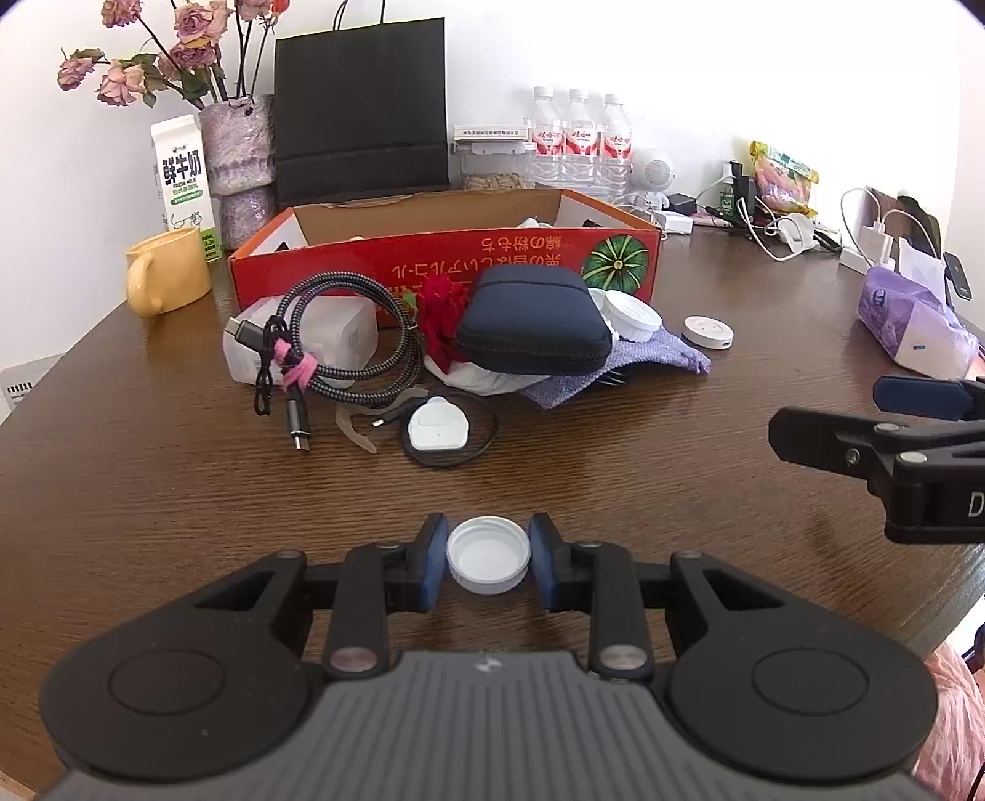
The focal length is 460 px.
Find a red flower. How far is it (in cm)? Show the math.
Pixel: (442, 301)
Endpoints: (442, 275), (442, 370)
Apparent span = 370 - 275 = 95 px
Physical span ~ 5.3 cm
Depth = focal length * physical span / apparent span = 460 * 5.3 / 95 = 25.7 cm
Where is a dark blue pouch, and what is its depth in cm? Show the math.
Pixel: (531, 318)
Endpoints: (461, 318), (604, 321)
Apparent span = sqrt((604 - 461)**2 + (321 - 318)**2) = 143 px
Physical span ~ 6.8 cm
Depth = focal length * physical span / apparent span = 460 * 6.8 / 143 = 21.9 cm
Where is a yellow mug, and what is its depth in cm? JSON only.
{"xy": [165, 265], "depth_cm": 37.4}
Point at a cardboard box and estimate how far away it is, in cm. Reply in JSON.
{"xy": [453, 235], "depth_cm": 29.8}
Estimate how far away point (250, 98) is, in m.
0.475
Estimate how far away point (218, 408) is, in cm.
24.8
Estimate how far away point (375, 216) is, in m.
0.482
